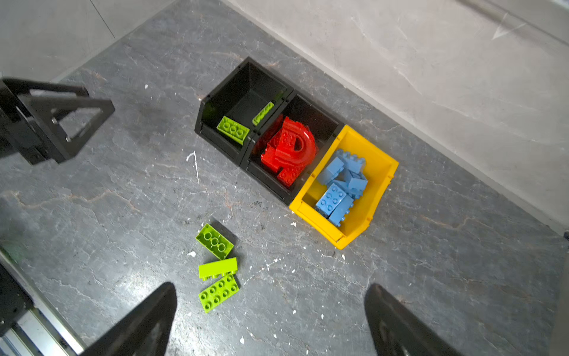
Operator: If the yellow bin located at (380,176) were pushed directly toward the centre of the photo, which way would it move in the image, right or left?
Robot: left
Operator: Suppose a hand presses on the camera-view left side of the red arch located at (307,140) and shoves it sideways; will the red arch located at (307,140) go away from the gripper or toward the gripper?
Robot: away from the gripper
